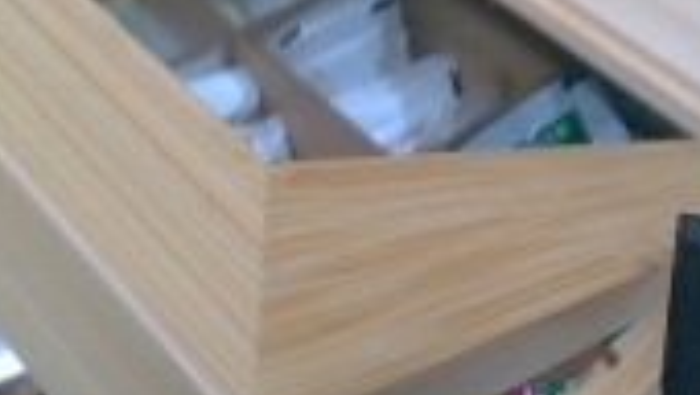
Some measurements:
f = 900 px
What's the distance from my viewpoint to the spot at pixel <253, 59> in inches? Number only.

10

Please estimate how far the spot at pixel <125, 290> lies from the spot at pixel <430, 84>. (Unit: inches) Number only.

9

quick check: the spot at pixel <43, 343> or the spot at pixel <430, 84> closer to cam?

spot at pixel <43, 343>

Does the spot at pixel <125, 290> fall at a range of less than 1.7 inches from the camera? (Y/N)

N

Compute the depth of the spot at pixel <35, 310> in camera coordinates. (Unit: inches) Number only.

3

